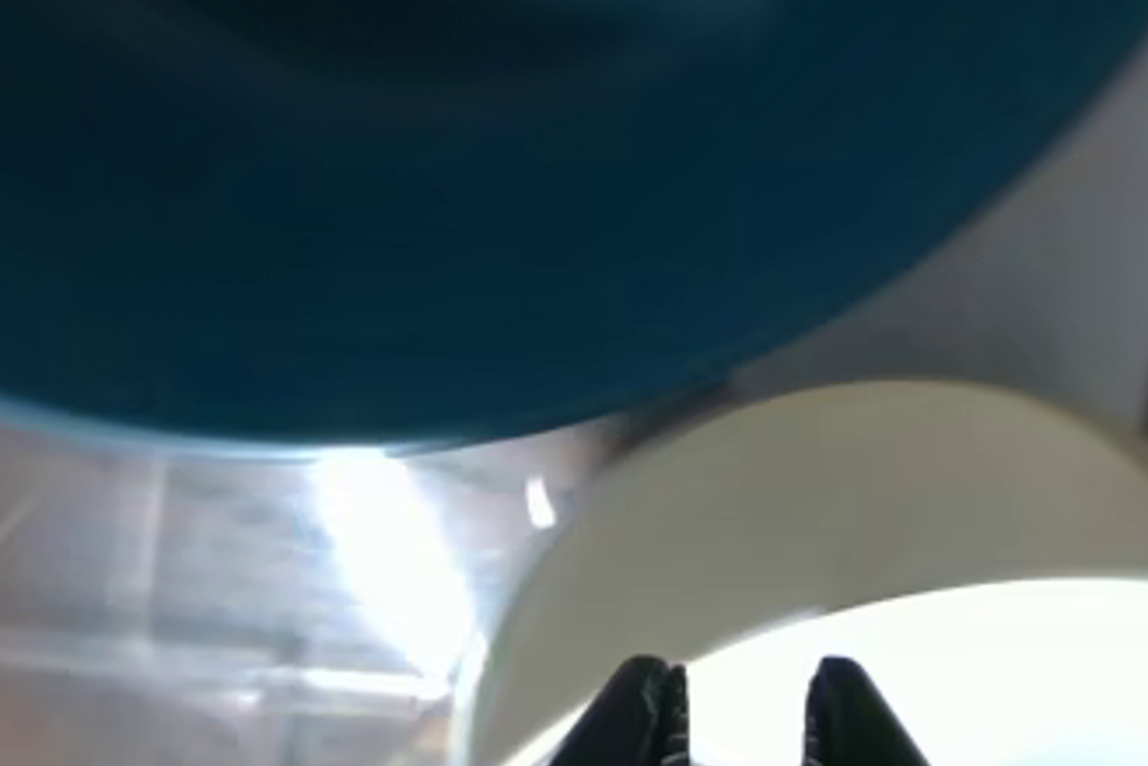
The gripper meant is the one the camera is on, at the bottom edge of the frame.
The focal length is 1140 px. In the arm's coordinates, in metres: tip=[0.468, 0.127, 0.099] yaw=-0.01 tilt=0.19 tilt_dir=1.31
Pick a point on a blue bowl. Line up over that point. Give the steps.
Blue bowl: at (201, 176)
Where the gripper would land: (717, 563)
Error right in the picture ≈ -0.057 m
Error up in the picture ≈ 0.042 m
Picture right, in the arm's axes = (cos(yaw), sin(yaw)) = (cos(-0.01), sin(-0.01)) = (1.000, -0.010)
Picture up, in the arm's axes = (-sin(yaw), cos(yaw)) = (0.010, 1.000)
Move = error right × picture right + error up × picture up = -0.057 × (1.000, -0.010) + 0.042 × (0.010, 1.000) = (-0.057, 0.043) m
New position = tip + move = (0.468, 0.127) + (-0.057, 0.043) = (0.411, 0.170) m
Length of the move = √((-0.057)² + 0.043²) = 0.071 m
Already lined up (within 0.02 m)? 0.071 ≥ 0.02, so no
